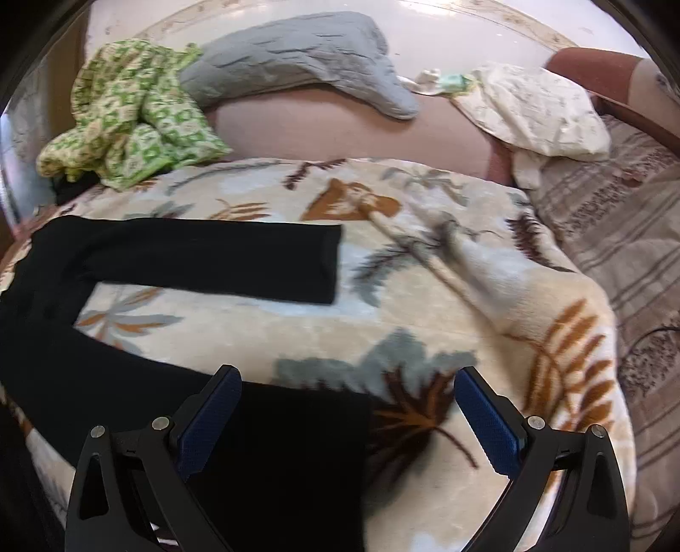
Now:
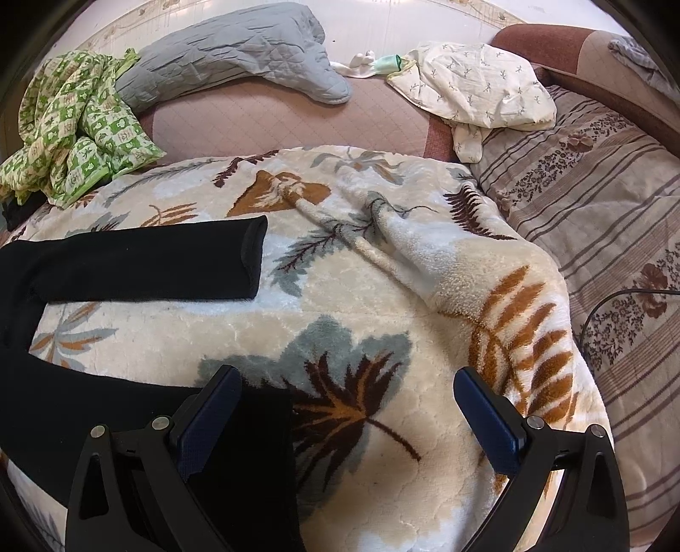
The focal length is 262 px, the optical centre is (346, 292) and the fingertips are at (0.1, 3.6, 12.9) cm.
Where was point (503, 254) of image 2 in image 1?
[565, 286]
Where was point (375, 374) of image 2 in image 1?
[444, 387]
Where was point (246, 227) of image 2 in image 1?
[324, 234]
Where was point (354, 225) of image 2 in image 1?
[426, 243]
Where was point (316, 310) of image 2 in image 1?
[393, 321]
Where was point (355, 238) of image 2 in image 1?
[429, 256]
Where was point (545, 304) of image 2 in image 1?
[596, 335]
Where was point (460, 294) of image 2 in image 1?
[527, 320]
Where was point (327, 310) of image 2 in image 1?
[403, 323]
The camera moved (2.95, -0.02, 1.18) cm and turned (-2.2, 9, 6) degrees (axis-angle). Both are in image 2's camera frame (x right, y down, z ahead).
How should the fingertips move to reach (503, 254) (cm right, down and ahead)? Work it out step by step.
In image 1: (565, 286)
Lens distortion: too large to triangulate
Depth by eye ≈ 15.3 cm
Right of the camera ≈ 10.6 cm
Down from the camera ≈ -2.5 cm
Offset = (right, down, depth) - fingertips = (10.6, -2.5, 15.3) - (0.1, 3.6, 12.9) = (10.5, -6.1, 2.4) cm
Is that point where the fingertips would close? no
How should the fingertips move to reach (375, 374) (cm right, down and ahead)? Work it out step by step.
In image 1: (444, 387)
Lens distortion: too large to triangulate
Depth by eye ≈ 16.7 cm
Right of the camera ≈ 1.9 cm
Down from the camera ≈ 5.5 cm
Offset = (right, down, depth) - fingertips = (1.9, 5.5, 16.7) - (0.1, 3.6, 12.9) = (1.8, 1.9, 3.8) cm
Is that point where the fingertips would close? no
